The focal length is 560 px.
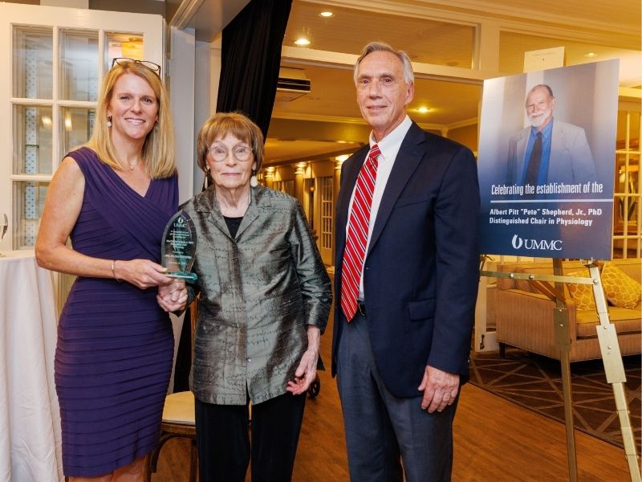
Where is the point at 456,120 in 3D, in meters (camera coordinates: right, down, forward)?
(2.56, -2.29, 10.64)

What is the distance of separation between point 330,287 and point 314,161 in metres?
15.1

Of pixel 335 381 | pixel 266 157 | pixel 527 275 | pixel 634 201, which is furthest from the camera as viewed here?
pixel 266 157

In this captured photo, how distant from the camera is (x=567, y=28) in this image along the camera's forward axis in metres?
5.14

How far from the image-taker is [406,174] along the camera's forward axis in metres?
1.69

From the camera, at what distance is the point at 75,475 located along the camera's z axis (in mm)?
1771

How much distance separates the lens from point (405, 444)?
1.72m

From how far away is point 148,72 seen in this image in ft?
6.21

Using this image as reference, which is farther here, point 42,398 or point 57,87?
point 57,87

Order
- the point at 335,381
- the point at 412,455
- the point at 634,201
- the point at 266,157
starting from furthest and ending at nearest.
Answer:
the point at 266,157, the point at 634,201, the point at 335,381, the point at 412,455

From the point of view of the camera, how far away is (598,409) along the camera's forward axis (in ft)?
13.5

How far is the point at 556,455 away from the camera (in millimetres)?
3275

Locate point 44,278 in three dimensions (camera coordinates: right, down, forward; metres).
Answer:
(-1.15, 0.15, 2.33)

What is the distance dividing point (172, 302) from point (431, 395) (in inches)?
32.7

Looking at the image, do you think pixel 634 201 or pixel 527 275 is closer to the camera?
pixel 527 275

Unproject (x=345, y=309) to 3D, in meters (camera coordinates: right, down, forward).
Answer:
(0.08, 0.22, 1.81)

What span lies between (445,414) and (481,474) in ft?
5.03

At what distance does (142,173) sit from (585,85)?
164 centimetres

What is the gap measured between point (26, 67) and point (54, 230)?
1.90m

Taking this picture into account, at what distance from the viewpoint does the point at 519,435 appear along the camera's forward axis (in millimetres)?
3590

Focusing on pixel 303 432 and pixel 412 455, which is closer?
pixel 412 455

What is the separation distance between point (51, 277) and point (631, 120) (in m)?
6.27

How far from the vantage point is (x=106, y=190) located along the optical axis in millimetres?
1806
